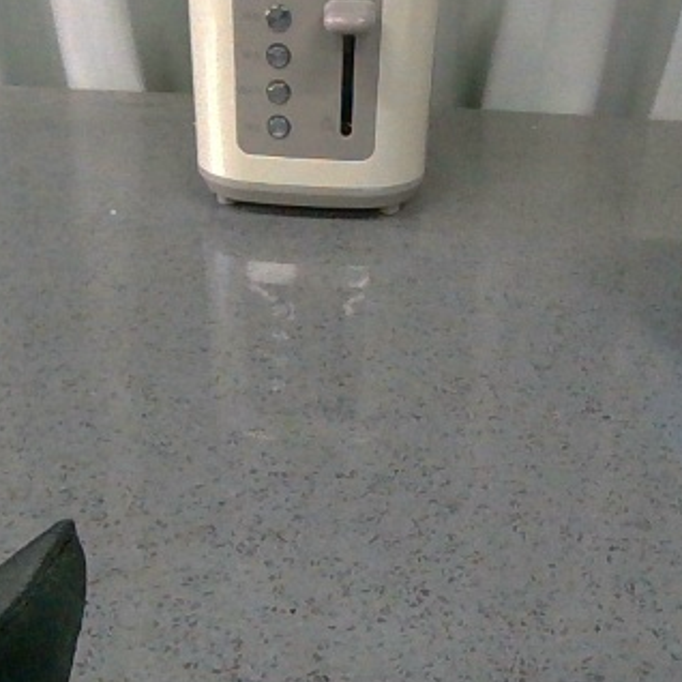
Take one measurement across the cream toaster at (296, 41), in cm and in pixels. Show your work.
Physical span ≈ 14.0 cm
Opposite edges: (192, 37), (432, 48)
Span in pixels = √((432 − 192)² + (48 − 37)²) = 240 px
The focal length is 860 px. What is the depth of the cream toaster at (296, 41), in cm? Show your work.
Distance = focal length × physical span ÷ span in pixels = 860 × 14.0 ÷ 240 = 50.2 cm
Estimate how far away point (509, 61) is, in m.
0.764
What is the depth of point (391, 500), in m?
0.329
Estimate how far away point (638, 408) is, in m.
0.386
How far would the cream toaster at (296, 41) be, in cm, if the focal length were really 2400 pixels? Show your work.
Distance = focal length × physical span ÷ span in pixels = 2400 × 14.0 ÷ 240 = 140.0 cm
